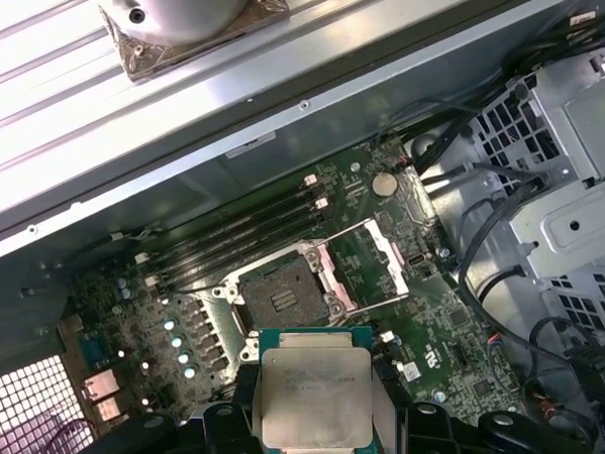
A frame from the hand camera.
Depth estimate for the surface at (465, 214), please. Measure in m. 0.343 m
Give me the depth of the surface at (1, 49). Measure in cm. 36.2 cm
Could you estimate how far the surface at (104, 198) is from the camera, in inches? 7.2 in
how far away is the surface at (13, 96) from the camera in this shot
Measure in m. 0.359 m
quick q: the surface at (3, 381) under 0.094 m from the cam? No
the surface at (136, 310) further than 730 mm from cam No
